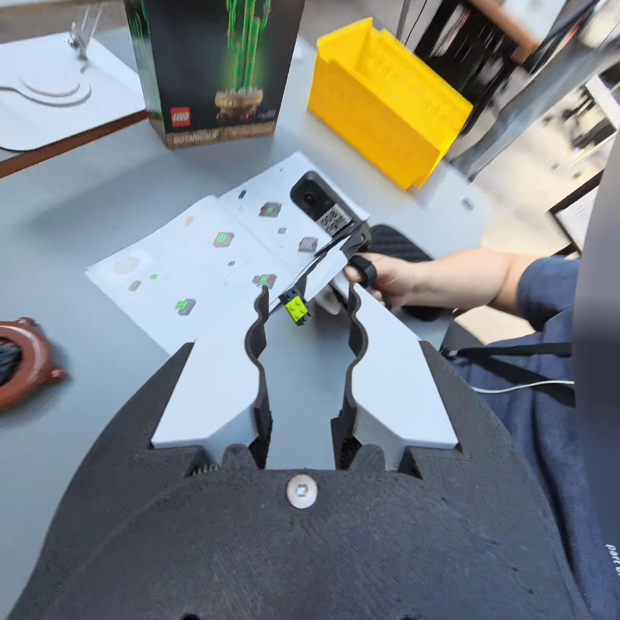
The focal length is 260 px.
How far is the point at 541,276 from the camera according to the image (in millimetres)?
363

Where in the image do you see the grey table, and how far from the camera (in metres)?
(84, 208), 0.316 metres

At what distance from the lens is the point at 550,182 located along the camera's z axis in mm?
2671

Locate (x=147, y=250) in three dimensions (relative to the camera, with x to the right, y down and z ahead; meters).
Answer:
(-0.201, -0.074, 0.323)

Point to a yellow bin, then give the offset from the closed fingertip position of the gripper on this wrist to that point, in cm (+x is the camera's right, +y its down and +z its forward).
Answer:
(386,110), offset (13.4, -33.4, 30.3)

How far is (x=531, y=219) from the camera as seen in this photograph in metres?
2.25

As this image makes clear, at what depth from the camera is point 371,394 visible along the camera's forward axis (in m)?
0.07

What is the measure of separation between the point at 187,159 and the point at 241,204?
10.5 centimetres

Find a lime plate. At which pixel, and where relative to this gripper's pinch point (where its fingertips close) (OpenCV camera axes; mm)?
[296,307], offset (-11, 13, 64)

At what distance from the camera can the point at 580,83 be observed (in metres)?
1.31

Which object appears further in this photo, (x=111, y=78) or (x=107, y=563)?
(x=111, y=78)

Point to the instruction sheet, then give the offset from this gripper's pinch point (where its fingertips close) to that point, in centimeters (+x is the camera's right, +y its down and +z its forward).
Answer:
(208, 255), offset (-13.4, -5.8, 19.0)

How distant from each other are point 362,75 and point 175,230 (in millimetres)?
580

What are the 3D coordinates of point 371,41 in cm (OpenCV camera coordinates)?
(13.0, -56.9, 55.1)

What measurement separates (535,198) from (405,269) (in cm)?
307.8

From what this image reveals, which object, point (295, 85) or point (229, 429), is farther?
point (295, 85)

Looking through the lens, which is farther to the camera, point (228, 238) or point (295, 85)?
point (295, 85)

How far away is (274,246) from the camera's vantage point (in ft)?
1.27

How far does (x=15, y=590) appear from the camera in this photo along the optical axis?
0.19 m

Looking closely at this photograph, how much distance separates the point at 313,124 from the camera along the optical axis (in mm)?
524

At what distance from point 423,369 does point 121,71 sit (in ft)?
1.99
